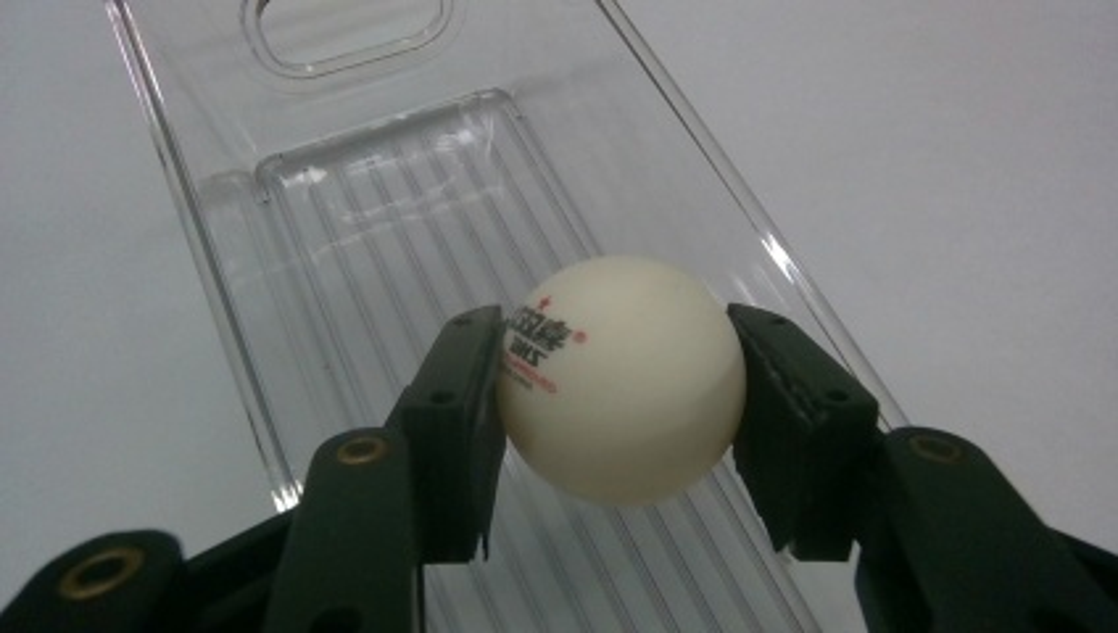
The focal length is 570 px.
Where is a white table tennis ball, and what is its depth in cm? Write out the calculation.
Location: (623, 362)
Opposite edges: (503, 362), (745, 400)
Apparent size = √((745 − 503)² + (400 − 362)²) = 245 px
Real size ≈ 3.8 cm
Distance from the camera = focal length × real size / apparent size = 570 × 3.8 / 245 = 8.8 cm
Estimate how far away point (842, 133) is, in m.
0.222
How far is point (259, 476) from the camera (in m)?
0.151
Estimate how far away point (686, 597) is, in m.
0.153
